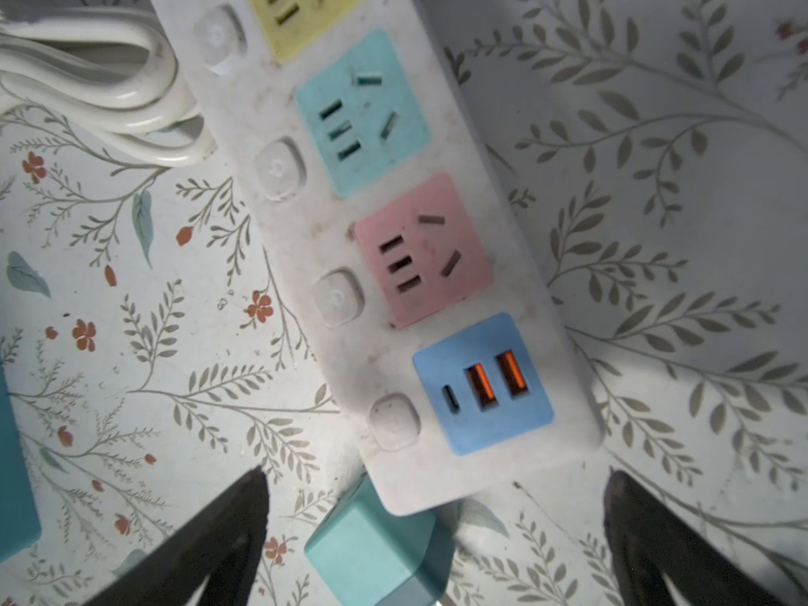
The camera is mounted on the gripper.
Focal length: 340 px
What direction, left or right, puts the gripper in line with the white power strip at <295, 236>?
left
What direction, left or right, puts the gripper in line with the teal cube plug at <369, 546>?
left
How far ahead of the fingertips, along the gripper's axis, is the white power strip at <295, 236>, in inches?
1.7 in
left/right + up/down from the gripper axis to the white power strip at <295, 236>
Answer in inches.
left 1.7 in, up 2.1 in
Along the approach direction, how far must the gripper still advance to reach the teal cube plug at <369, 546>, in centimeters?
1.2 cm
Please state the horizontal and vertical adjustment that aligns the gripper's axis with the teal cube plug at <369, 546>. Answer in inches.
left 0.9 in, down 1.8 in
